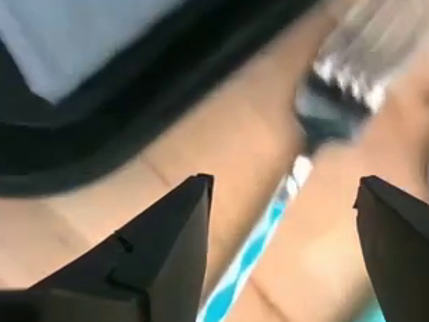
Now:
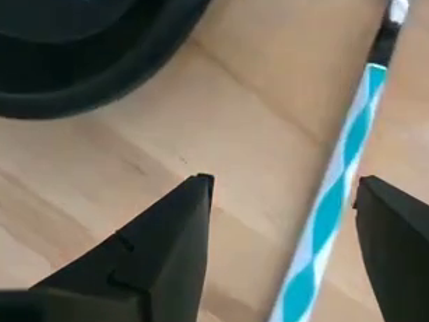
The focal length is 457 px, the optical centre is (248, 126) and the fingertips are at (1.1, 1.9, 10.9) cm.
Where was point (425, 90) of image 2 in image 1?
[314, 223]
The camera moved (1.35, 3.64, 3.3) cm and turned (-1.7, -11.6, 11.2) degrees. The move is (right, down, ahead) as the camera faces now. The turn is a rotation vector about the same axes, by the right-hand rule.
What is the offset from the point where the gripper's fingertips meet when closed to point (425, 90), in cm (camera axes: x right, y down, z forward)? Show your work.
In image 1: (314, 223)
Lens distortion: small
Without the rotation = (314, 223) rotated by (1.7, 11.6, -11.2) degrees = (429, 189)
Parallax in y = 189 − 90 = 99 px
Pixels from centre = 189 − 126 = 63 px
Depth = (focal length × move down − pixels from centre × move ahead) / parallax = (457 × 3.64 − 63 × 3.3) / 99 = (1663.48 − 207.9) / 99 = 1455.58 / 99 = 14.7 cm
Right of the camera = (x − centre x) × depth / focal length = (425 − 248) × 14.7 / 457 = 5.7 cm
Down from the camera = (y − centre y) × depth / focal length = (90 − 126) × 14.7 / 457 = -1.2 cm
From the fingertips = (right, down, depth) − fingertips = (5.7, -1.2, 14.7) − (1.1, 1.9, 10.9) = (4.6, -3.1, 3.8) cm
Between the fingers? no
